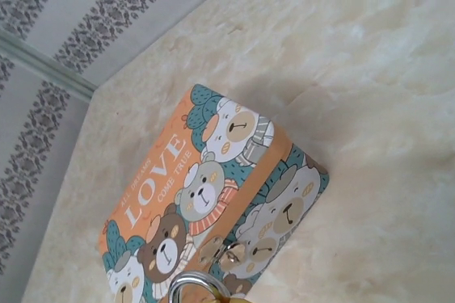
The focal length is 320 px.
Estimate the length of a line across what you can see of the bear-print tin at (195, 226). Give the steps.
True size ~ 13.8 cm
Edges: (132, 181), (261, 273)
Apparent size = sqrt((261 - 132)**2 + (273 - 181)**2) = 158 px
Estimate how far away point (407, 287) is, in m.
0.173
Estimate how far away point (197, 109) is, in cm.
25.2
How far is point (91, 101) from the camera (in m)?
0.782
